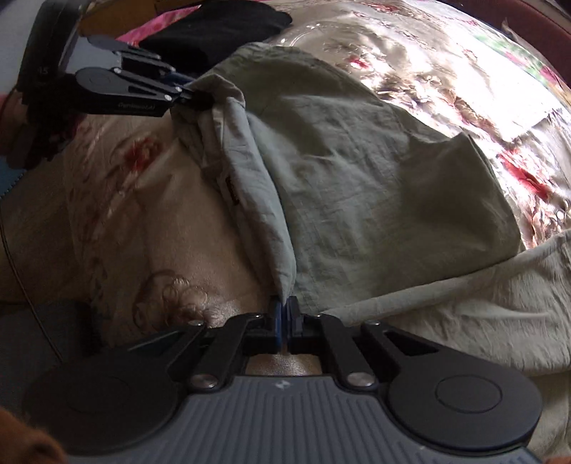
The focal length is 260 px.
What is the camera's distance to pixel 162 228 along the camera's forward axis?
0.19 metres

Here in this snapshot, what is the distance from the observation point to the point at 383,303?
0.448 ft

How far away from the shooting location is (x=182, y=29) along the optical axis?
0.31 metres

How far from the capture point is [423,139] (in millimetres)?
175

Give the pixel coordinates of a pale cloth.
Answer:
(481, 303)

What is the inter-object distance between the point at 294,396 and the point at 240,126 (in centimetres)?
17.6

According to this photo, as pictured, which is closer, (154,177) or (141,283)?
(141,283)

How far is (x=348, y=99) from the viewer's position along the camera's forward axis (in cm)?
20.3

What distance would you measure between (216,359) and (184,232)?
130 mm

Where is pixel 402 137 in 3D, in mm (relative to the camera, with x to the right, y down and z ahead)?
(95, -81, 181)

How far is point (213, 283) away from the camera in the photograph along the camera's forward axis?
0.16 m

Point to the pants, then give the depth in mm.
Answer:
(357, 171), 174 mm

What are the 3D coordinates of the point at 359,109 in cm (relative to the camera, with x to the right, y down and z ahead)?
(6.3, -10.5, 18.9)

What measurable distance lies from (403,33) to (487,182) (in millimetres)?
431

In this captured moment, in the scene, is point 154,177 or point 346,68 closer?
point 154,177

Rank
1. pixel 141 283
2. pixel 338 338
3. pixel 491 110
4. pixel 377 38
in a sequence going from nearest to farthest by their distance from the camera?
pixel 338 338
pixel 141 283
pixel 491 110
pixel 377 38

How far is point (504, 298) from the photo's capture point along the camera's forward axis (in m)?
0.13

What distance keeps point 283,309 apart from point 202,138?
0.521 ft

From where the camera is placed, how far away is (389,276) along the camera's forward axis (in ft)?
0.49
